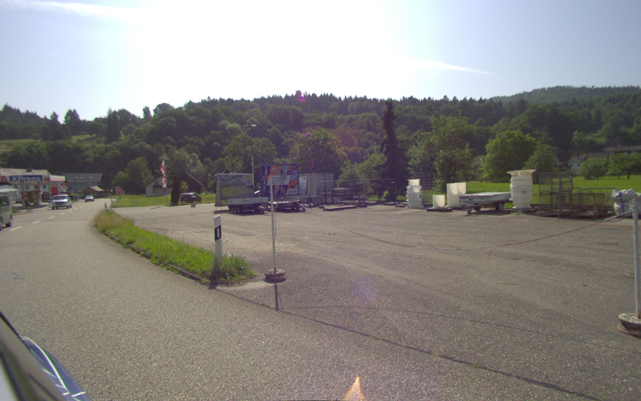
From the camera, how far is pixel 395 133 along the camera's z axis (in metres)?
28.2

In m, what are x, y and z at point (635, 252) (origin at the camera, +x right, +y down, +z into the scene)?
(6.89, 1.11, 7.19)

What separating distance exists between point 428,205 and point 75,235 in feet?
67.9

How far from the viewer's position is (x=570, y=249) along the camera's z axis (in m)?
7.66

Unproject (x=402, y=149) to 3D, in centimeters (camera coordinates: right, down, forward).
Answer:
(755, -417, 2886)

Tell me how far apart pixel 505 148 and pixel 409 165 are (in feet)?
203

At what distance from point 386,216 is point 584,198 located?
870 centimetres

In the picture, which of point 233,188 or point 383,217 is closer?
point 383,217

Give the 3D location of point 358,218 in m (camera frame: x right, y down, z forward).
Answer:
(2.24, 0.98, 17.46)

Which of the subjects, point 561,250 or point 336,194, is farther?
point 336,194

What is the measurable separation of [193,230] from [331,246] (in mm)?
8855

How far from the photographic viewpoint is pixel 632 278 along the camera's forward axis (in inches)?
207

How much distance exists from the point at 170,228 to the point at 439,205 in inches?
585

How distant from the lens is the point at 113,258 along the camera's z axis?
8.96 meters

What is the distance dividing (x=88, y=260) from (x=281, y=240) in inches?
214

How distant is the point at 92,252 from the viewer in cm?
994

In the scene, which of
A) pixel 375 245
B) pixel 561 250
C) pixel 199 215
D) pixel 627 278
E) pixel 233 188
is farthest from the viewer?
pixel 233 188

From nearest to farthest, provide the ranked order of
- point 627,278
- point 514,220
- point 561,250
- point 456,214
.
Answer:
point 627,278 < point 561,250 < point 514,220 < point 456,214

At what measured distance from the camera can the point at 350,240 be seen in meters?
10.4

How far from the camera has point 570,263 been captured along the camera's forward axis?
6.38 m

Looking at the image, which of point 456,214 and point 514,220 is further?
point 456,214

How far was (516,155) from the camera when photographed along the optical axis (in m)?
78.2

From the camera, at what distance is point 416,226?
13.2 m
